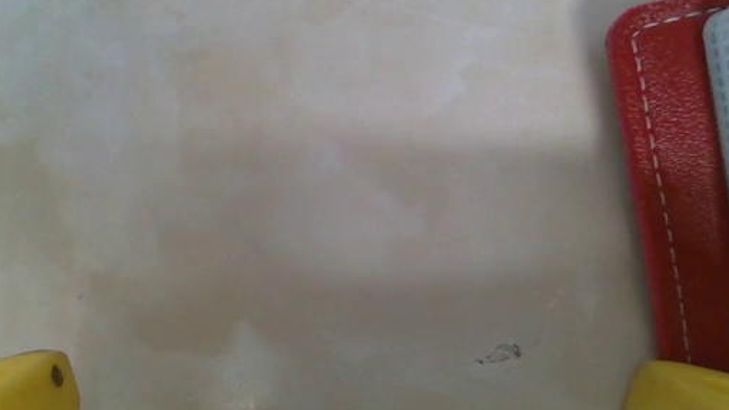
Are the gripper and the small dark scuff at (502, 356) aligned to within 1.5 inches? Answer yes or no. yes
